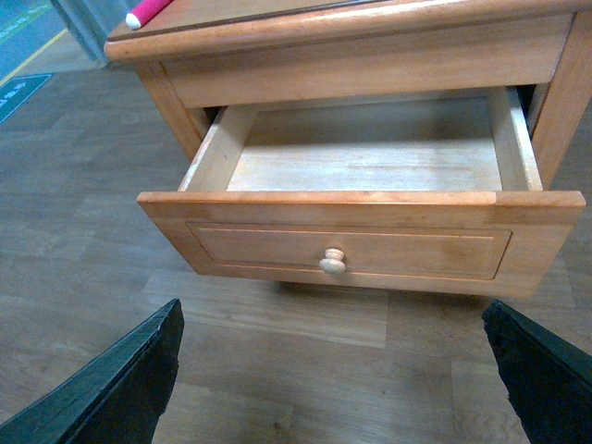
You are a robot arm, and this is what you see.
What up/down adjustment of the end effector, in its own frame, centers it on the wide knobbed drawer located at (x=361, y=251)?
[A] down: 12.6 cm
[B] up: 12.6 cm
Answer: [A] down: 12.6 cm
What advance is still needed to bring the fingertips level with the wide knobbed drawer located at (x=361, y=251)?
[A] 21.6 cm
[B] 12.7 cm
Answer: [A] 21.6 cm
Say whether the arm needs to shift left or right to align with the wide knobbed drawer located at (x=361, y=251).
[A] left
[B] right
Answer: [B] right
